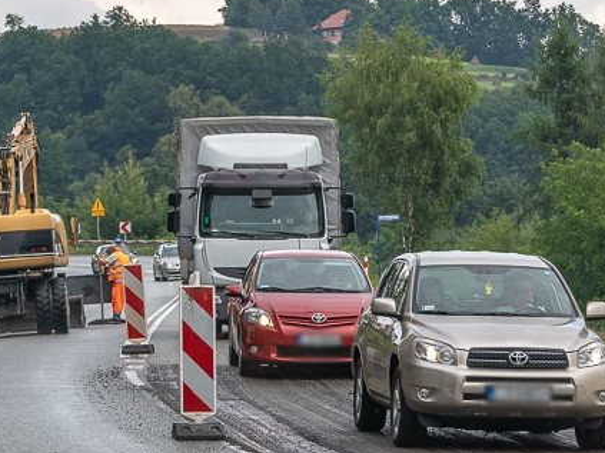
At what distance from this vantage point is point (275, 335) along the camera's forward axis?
78.6ft

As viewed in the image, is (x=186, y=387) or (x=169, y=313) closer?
(x=186, y=387)

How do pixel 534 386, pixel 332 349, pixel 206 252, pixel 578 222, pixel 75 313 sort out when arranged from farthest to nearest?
1. pixel 578 222
2. pixel 75 313
3. pixel 206 252
4. pixel 332 349
5. pixel 534 386

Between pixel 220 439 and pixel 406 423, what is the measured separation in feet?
5.67

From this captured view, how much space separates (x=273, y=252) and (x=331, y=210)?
7021mm

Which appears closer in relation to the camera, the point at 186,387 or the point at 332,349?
the point at 186,387

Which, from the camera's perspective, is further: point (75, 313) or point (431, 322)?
point (75, 313)

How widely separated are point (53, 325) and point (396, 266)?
20343 mm

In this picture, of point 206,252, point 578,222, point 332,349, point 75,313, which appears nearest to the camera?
point 332,349

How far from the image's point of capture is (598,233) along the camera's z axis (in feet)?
263

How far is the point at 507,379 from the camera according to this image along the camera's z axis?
15.4 m

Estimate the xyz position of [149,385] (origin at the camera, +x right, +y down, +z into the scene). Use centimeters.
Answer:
(-187, 194, 2295)

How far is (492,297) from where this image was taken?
55.1ft

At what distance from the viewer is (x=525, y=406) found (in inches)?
605

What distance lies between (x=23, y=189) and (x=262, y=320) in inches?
728

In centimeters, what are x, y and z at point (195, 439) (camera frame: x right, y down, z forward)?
(-93, 185, 1635)

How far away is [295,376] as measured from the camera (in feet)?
81.6

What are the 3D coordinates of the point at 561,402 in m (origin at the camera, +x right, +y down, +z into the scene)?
(2.10, 1.43, 15.42)

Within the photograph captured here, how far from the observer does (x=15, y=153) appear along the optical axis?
4049 cm

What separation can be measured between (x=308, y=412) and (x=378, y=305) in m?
3.18

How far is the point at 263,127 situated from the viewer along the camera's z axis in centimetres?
3509

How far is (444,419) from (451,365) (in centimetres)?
45

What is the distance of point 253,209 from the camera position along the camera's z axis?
1285 inches
